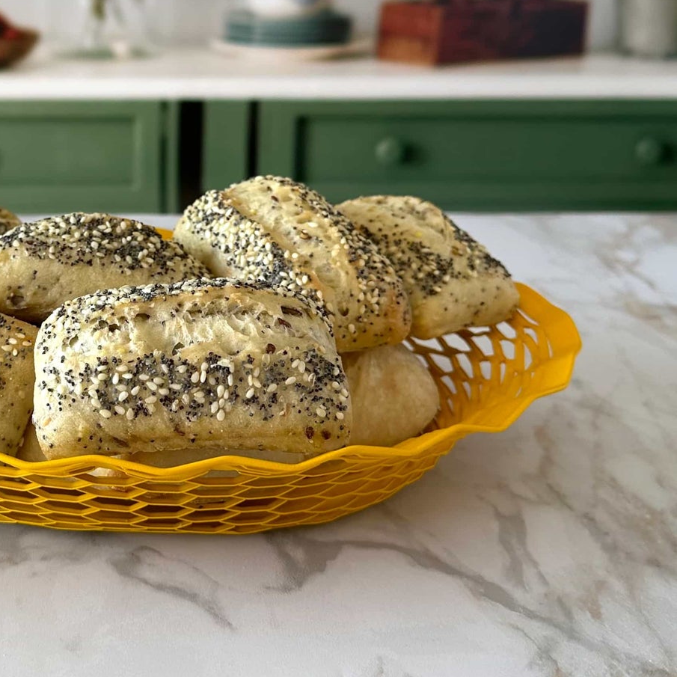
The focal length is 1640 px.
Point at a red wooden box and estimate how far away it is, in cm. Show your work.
Location: (480, 28)
Edges: (378, 33), (586, 24)
Apparent span = √((586 − 378)² + (33 − 24)²) = 208 px
Physical span ≈ 31.5 cm
Distance from the camera = focal length × physical span / apparent span = 1640 × 31.5 / 208 = 248.4 cm
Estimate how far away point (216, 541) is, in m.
1.26
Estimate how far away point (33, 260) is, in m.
1.33
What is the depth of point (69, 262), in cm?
133.0
